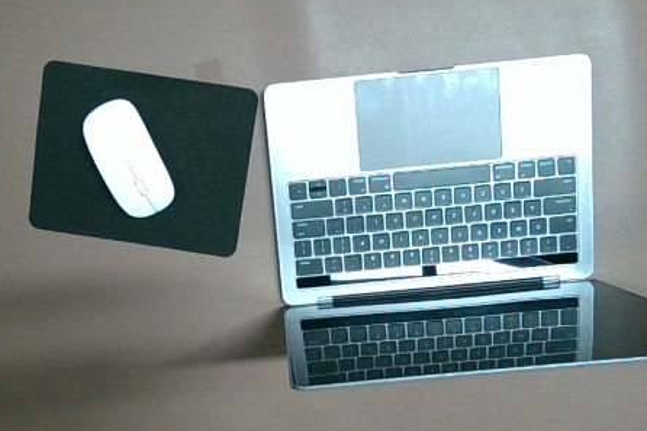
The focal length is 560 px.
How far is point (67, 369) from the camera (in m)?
0.57
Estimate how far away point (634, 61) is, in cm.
51.5
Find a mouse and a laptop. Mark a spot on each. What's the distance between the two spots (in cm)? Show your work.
Mouse: pixel (118, 138), depth ≈ 51.7 cm
Laptop: pixel (430, 186), depth ≈ 53.1 cm
Gap in the image plane ≈ 29.5 cm
Depth gap = 53.1 - 51.7 = 1.4 cm
Straight-line distance = sqrt(gap in the image plane^2 + depth gap^2) = sqrt(29.5^2 + 1.4^2) = 29.5 cm
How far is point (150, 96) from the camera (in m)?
0.53
